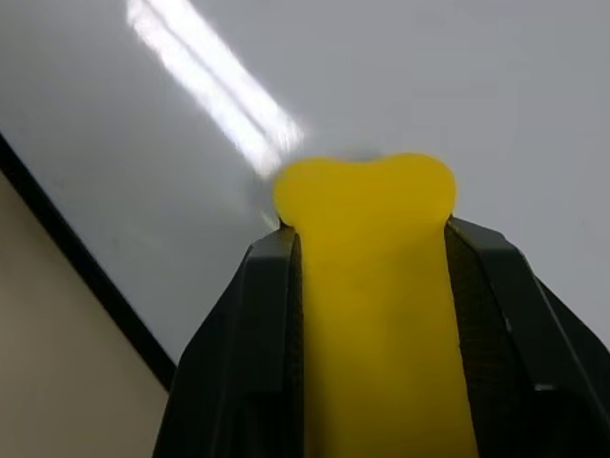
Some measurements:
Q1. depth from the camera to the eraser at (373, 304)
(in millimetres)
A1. Approximately 93 mm.

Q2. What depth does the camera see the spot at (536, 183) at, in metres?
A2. It's 0.13 m away.

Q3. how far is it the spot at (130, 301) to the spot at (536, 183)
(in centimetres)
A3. The distance is about 10 cm.

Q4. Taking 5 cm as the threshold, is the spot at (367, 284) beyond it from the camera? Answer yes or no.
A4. Yes

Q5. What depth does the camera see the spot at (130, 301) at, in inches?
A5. I'd say 5 in.

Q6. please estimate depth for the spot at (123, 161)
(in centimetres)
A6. 13 cm, roughly.

